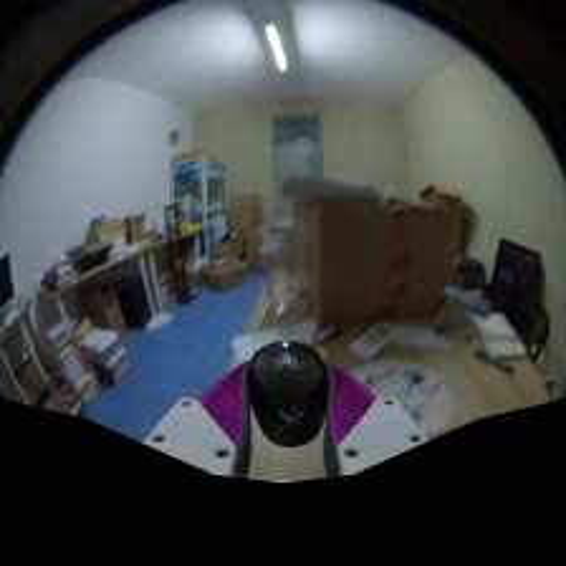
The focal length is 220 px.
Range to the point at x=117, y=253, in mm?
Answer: 1632 millimetres
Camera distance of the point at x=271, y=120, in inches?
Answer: 127.6 inches
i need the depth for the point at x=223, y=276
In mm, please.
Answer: 2593 millimetres
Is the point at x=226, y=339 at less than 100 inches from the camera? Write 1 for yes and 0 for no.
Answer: 1
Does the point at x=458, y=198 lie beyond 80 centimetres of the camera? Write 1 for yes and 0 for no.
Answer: 1
